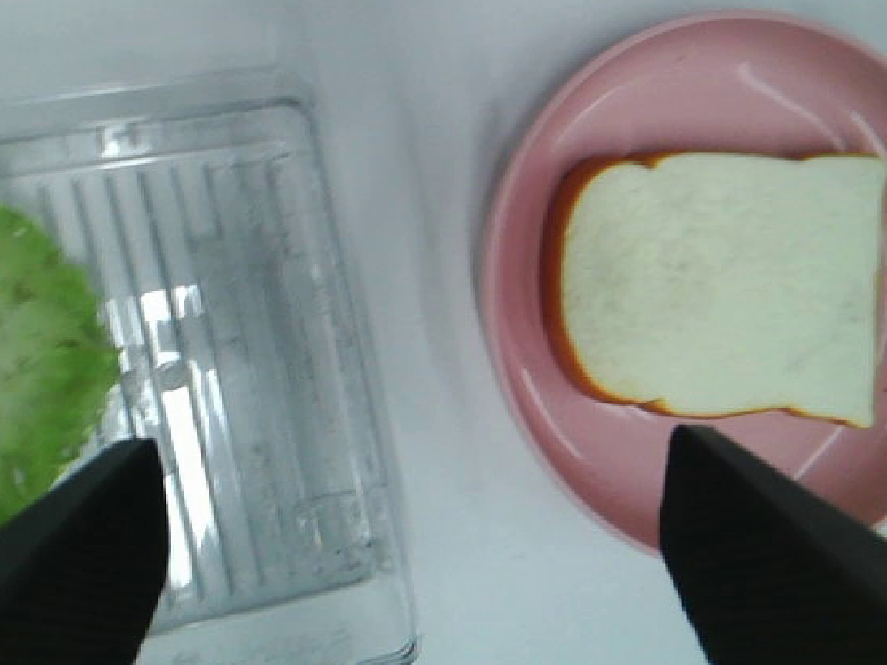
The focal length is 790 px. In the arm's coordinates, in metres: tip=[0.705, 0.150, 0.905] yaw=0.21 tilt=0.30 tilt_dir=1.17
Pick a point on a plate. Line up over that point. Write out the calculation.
Plate: at (745, 82)
Where the gripper would land: (318, 309)
Error right in the picture ≈ 0.167 m
Error up in the picture ≈ 0.089 m
Picture right, in the arm's axes = (cos(yaw), sin(yaw)) = (cos(0.21), sin(0.21)) = (0.978, 0.208)
Picture up, in the arm's axes = (-sin(yaw), cos(yaw)) = (-0.208, 0.978)
Move = error right × picture right + error up × picture up = 0.167 × (0.978, 0.208) + 0.089 × (-0.208, 0.978) = (0.145, 0.122) m
Target = tip + move = (0.705, 0.150) + (0.145, 0.122) = (0.850, 0.272) m
Distance to move = √(0.145² + 0.122²) = 0.189 m
Already lined up (within 0.02 m)? 0.189 ≥ 0.02, so no
